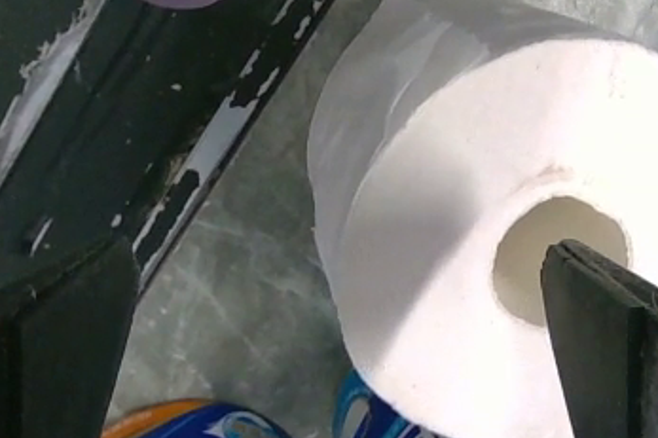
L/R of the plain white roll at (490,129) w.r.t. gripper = right
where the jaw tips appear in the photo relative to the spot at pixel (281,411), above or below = above
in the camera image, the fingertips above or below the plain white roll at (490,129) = below
